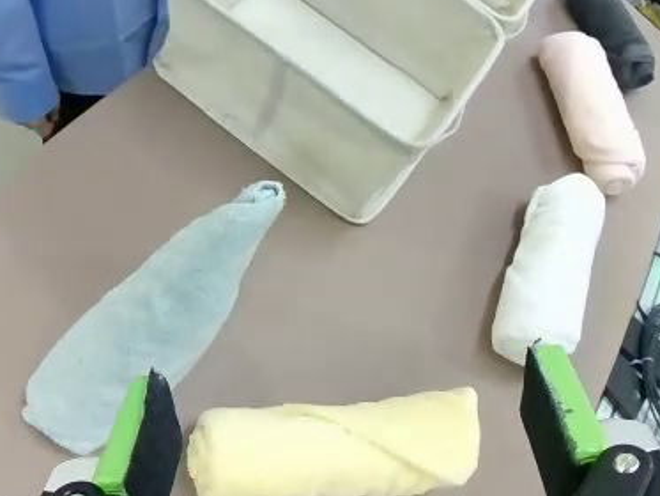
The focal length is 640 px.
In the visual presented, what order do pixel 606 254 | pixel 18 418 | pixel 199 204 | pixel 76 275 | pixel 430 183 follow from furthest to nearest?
pixel 606 254, pixel 430 183, pixel 199 204, pixel 76 275, pixel 18 418

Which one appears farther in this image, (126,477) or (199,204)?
(199,204)

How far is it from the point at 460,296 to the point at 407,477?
0.729 feet

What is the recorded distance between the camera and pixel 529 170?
741mm

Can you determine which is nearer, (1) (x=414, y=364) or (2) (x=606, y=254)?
(1) (x=414, y=364)

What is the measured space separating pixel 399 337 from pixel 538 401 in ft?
1.550

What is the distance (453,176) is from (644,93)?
1.466 feet

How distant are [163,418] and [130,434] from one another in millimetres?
17

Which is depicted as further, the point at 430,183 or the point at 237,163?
the point at 430,183

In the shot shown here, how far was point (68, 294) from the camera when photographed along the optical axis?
1.657ft

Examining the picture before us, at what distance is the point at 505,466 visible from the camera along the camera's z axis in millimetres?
581

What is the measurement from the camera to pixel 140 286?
407 mm

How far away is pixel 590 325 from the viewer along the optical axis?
2.235ft

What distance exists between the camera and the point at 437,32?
0.656 meters

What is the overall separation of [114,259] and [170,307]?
0.156m

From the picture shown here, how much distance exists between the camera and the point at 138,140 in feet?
1.911

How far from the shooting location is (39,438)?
454mm

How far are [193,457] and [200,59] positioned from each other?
0.351 m

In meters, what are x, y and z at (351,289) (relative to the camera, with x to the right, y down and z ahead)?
(0.020, 0.039, 0.599)

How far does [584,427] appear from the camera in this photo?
0.107 m

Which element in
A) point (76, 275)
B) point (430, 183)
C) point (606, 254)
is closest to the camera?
point (76, 275)

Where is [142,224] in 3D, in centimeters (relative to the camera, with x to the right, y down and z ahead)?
(-16.6, -2.0, 55.3)

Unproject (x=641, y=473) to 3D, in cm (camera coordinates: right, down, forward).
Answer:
(4.9, 3.6, 8.9)
